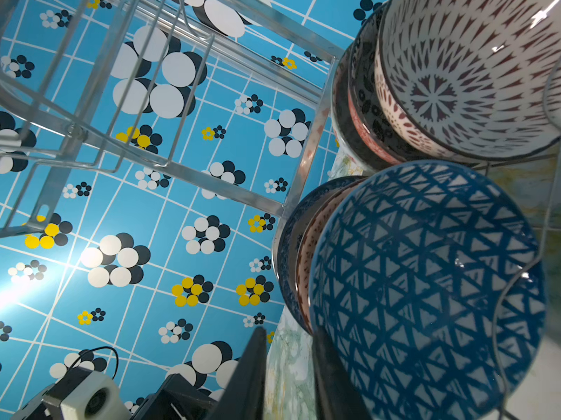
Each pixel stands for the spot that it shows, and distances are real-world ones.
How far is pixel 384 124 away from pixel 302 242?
90 millimetres

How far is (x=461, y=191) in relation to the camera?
0.12 m

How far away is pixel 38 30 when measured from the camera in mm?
524

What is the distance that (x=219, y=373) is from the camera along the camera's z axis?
2.203ft

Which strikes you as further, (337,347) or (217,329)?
(217,329)

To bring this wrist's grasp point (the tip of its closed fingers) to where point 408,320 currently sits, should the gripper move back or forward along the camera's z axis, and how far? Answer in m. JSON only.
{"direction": "forward", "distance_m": 0.037}

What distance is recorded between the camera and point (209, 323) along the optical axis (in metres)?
0.66

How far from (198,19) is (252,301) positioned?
0.68 meters

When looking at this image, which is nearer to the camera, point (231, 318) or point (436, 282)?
point (436, 282)

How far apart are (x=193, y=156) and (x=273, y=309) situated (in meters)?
0.46

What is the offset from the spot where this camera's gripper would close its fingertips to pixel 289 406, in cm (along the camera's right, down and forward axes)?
(1.2, 24.6, 28.5)

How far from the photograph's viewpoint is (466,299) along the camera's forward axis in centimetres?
12.8

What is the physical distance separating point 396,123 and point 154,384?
32.19 inches

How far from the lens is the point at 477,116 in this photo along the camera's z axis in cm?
15.5

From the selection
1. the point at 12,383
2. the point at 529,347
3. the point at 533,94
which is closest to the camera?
the point at 529,347

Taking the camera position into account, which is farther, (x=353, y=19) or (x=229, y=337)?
(x=229, y=337)

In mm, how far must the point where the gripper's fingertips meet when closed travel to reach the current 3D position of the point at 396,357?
71

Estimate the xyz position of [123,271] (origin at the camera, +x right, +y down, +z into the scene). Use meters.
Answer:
(-0.403, 0.147, 0.607)

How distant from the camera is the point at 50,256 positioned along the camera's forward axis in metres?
0.57

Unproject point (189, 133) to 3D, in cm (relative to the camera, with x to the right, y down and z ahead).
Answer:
(-23.5, -18.8, 60.7)

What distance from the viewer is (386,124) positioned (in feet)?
0.50

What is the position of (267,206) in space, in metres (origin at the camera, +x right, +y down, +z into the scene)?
(-0.012, -0.003, 0.219)

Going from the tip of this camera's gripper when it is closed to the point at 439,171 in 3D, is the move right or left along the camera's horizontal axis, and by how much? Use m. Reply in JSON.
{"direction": "right", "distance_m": 0.076}

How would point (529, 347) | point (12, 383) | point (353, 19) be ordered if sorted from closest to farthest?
1. point (529, 347)
2. point (353, 19)
3. point (12, 383)

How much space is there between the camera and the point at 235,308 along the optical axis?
664 mm

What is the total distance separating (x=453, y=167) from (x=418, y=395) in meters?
0.11

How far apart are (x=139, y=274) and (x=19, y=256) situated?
0.26 m
